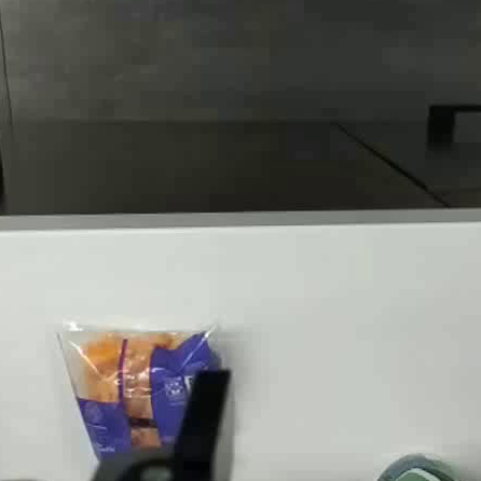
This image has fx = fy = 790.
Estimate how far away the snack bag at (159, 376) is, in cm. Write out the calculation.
True size ~ 8.7 cm
Endpoints: (73, 397), (222, 362)
Apparent size = sqrt((222 - 73)**2 + (397 - 362)**2) = 153 px
Distance from the camera = focal length * true size / apparent size = 790 * 8.7 / 153 = 44.9 cm
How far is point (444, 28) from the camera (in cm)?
124.3
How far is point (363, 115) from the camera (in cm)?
128.2
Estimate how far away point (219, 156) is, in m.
0.988
